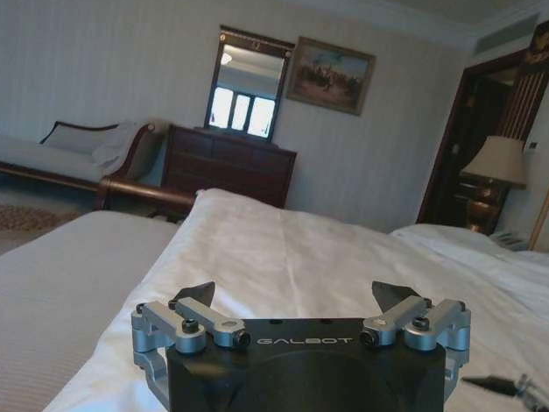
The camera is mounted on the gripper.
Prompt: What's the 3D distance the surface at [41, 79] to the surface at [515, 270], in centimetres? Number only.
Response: 401.5

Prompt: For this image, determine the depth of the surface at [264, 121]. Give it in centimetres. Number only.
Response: 349.6

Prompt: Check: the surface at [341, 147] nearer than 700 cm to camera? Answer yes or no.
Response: yes

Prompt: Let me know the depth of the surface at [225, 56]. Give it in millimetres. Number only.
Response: 3355

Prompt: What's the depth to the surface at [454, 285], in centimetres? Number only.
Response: 104.2

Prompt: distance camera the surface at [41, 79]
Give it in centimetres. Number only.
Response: 332.2

